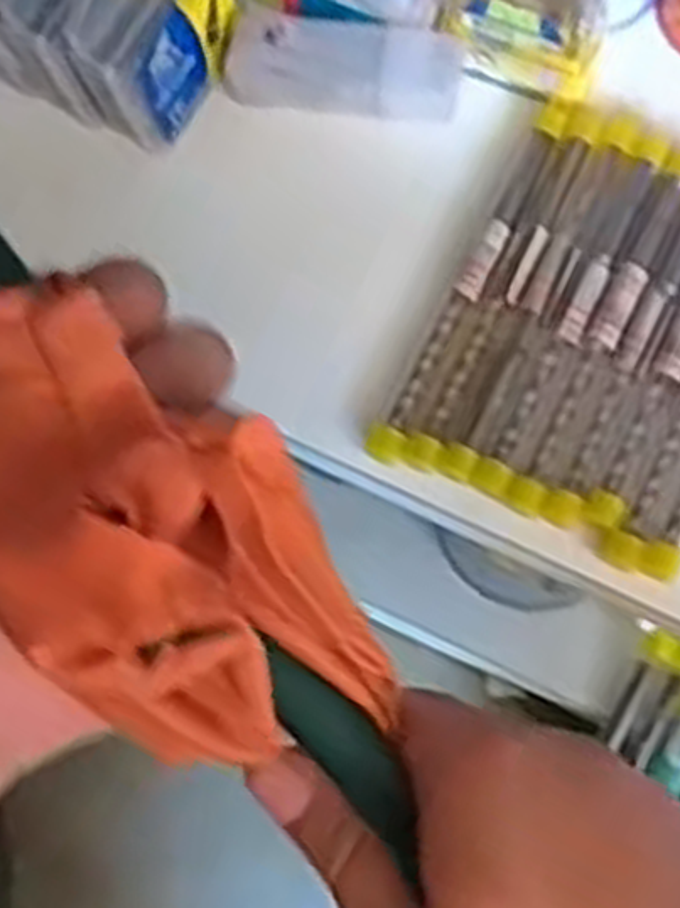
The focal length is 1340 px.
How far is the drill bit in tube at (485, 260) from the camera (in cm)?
51.2
